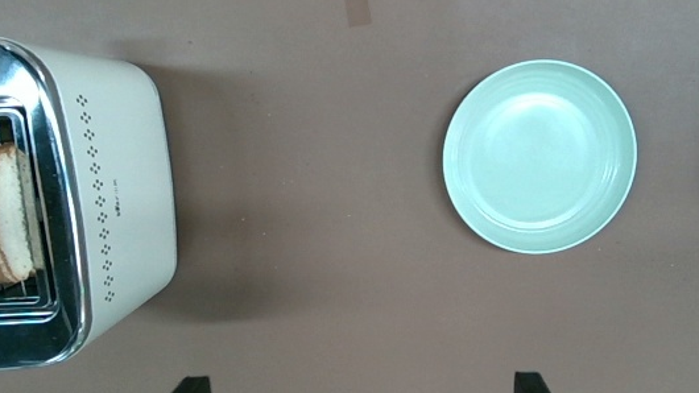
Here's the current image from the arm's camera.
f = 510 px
Operator: To get the toaster centred in the shot as soon as possible, should the camera turn right or left? Format: JSON
Robot: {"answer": "left"}
Operator: If this image were displayed normally, would the toaster show up on the left or right half? Format: JSON
Robot: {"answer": "left"}
